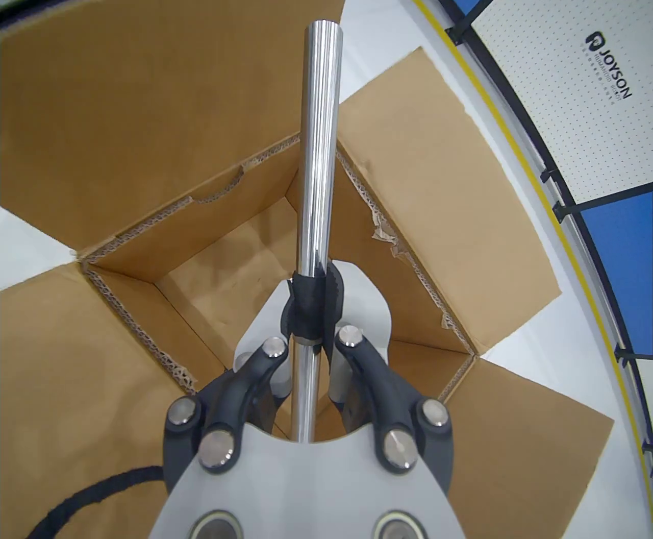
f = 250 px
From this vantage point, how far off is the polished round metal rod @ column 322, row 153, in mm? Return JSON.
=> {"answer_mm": 102}
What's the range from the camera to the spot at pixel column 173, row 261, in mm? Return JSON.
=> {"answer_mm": 287}
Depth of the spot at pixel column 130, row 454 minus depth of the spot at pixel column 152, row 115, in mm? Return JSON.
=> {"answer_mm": 23}
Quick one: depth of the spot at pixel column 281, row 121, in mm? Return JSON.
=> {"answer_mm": 199}
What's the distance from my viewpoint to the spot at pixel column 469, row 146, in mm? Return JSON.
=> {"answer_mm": 237}
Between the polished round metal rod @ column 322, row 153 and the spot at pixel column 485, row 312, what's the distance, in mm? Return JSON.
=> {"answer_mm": 259}
